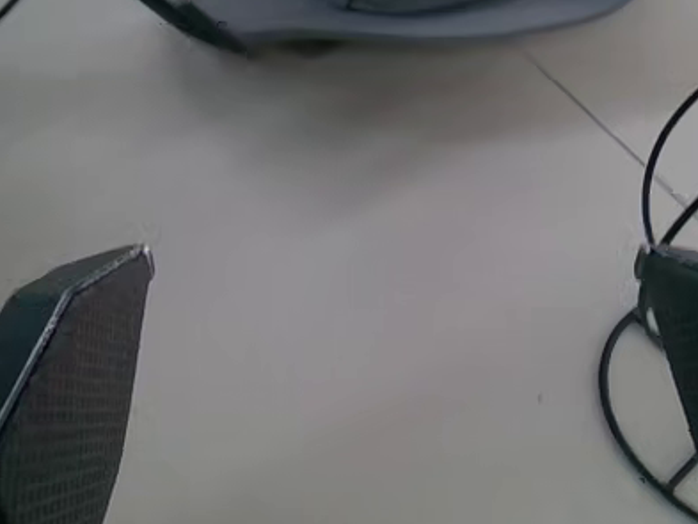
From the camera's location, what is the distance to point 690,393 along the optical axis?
95 mm

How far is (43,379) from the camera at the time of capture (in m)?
0.065

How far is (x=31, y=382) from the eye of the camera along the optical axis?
0.206 feet

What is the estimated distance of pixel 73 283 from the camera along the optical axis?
7.6 cm

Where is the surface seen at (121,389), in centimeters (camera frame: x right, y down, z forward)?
(-2.8, 1.6, 8.4)

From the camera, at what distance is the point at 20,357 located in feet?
0.214

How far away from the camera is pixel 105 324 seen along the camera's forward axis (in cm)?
8.0

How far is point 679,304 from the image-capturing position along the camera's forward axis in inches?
3.81

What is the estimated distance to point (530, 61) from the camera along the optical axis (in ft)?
1.538

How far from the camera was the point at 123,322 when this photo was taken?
0.284 ft

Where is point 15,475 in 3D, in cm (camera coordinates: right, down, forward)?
(-2.9, 1.8, 5.9)
